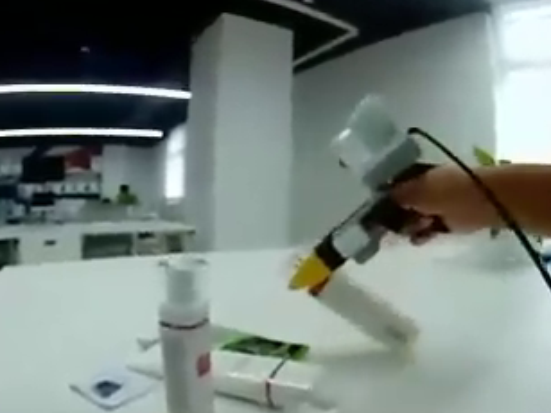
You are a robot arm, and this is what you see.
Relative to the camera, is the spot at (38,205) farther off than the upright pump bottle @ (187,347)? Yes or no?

Yes.

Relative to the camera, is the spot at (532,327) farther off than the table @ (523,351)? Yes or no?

Yes.

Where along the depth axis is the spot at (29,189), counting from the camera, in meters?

Roughly 4.379 m.

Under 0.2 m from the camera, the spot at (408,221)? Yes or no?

No.

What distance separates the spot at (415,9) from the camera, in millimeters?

About 2846 mm from the camera.

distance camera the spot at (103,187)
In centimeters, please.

The spot at (103,187) sits about 525.4 cm away.

